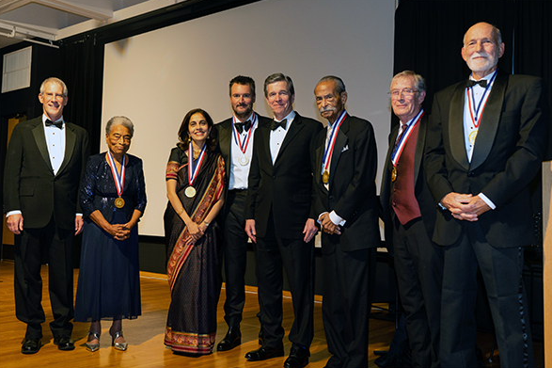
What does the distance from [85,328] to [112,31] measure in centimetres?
548

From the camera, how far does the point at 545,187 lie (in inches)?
91.3

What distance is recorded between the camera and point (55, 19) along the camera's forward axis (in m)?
8.42

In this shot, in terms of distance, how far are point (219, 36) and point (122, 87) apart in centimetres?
209

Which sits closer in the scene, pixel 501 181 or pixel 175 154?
pixel 501 181

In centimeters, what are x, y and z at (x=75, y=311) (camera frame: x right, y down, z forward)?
(-130, 82, 323)

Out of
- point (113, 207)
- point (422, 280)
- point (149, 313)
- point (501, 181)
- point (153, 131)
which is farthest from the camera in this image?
point (153, 131)

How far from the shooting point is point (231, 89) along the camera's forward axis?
3.52 m

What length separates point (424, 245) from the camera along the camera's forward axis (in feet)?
8.58

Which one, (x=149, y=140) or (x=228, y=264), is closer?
(x=228, y=264)

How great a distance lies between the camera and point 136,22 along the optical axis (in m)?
7.57

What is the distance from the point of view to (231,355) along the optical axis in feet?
10.6

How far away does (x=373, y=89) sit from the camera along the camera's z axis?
5.18 m

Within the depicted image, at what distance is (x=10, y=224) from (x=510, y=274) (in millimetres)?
3003

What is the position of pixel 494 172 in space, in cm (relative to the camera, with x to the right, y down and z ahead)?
(100, -5, 227)

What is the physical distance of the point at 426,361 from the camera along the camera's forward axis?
269cm

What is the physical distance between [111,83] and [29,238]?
5.15 metres

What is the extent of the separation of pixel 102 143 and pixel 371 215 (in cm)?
627

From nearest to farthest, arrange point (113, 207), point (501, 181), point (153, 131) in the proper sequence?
point (501, 181)
point (113, 207)
point (153, 131)

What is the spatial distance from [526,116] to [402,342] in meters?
1.59

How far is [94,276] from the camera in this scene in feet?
10.6

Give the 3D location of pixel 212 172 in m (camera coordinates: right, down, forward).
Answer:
(-0.42, -0.07, 3.29)

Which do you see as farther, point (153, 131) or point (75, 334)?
point (153, 131)
